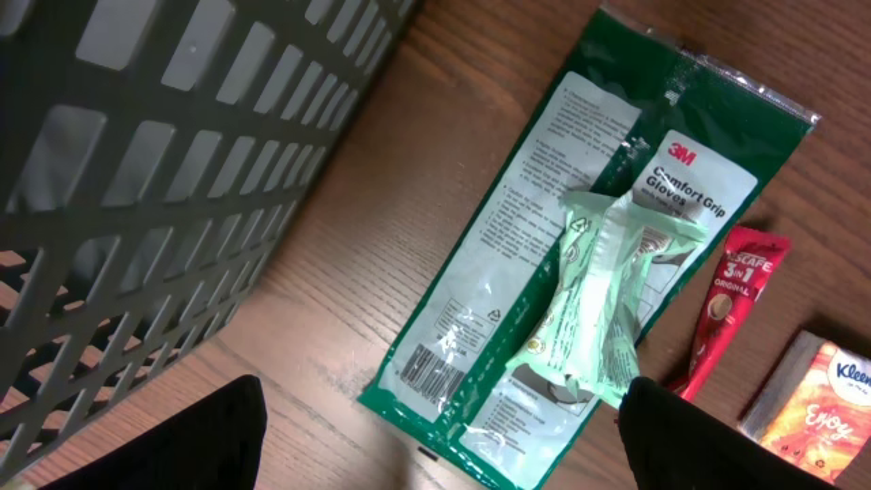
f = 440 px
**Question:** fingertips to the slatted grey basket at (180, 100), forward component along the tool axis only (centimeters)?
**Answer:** The slatted grey basket at (180, 100): 4.9 centimeters.

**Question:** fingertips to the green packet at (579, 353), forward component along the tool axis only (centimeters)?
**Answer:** The green packet at (579, 353): 12.4 centimeters.

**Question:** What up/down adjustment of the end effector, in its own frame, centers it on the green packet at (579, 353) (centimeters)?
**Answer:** Go 9.0 centimeters down.

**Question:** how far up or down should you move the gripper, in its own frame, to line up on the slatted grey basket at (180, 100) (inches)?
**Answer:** Go 2.2 inches up.

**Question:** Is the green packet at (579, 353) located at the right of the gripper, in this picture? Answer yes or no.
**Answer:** yes

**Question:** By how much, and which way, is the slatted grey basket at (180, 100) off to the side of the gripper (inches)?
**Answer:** Looks like 2.6 inches left.

